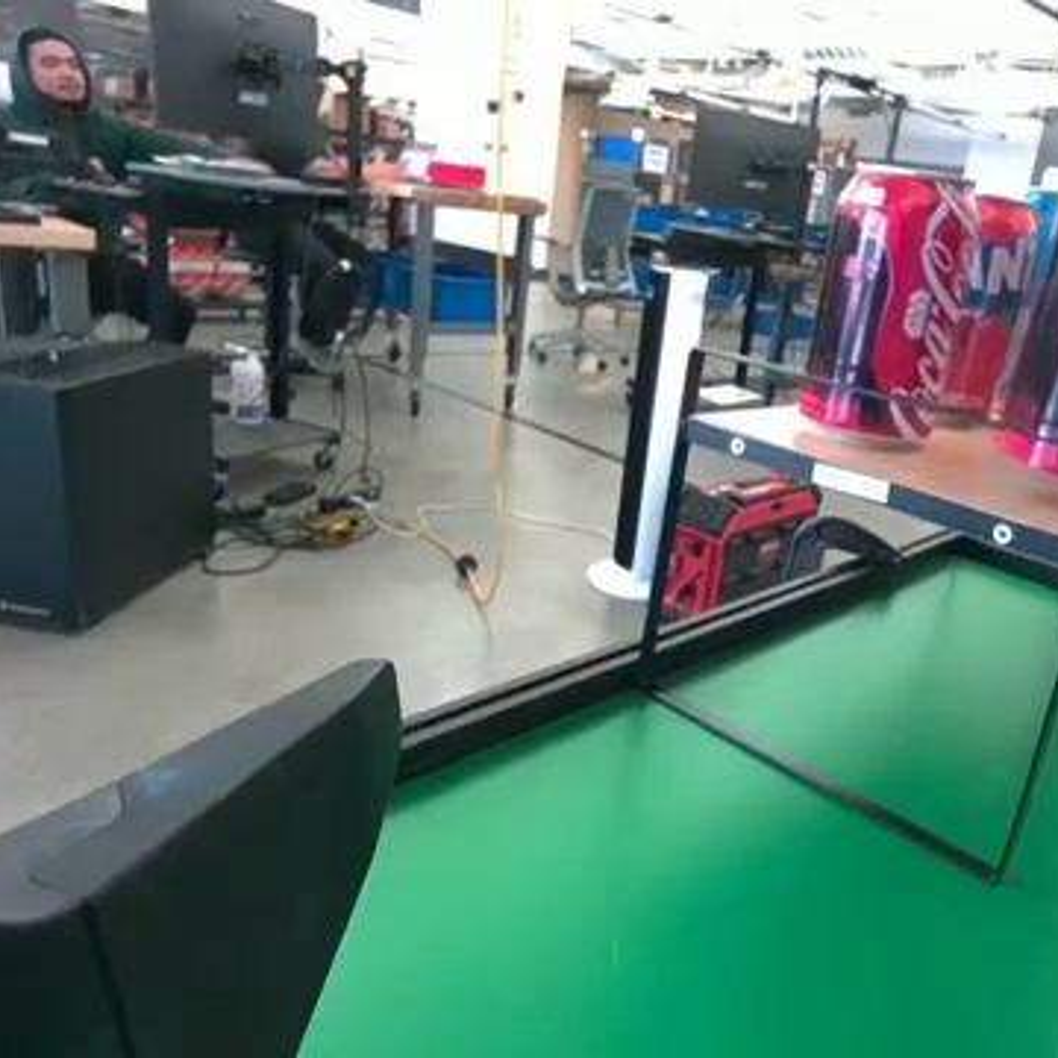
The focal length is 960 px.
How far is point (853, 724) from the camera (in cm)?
47.3
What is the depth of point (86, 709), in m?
1.727
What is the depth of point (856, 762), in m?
0.442
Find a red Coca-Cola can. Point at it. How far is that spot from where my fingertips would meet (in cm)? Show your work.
Where the fingertips would meet: pixel (748, 705), depth ≈ 11.0 cm
Red Coca-Cola can: pixel (903, 233), depth ≈ 41.1 cm
Forward = object depth − fingertip depth = 41.1 − 11.0 = 30.1 cm
Right of the fingertips ≈ 9.5 cm
Down from the fingertips ≈ -15.1 cm
Straight-line distance = √(forward² + right² + down²) = √(30.1² + 9.5² + (-15.1)²) = 35.0 cm
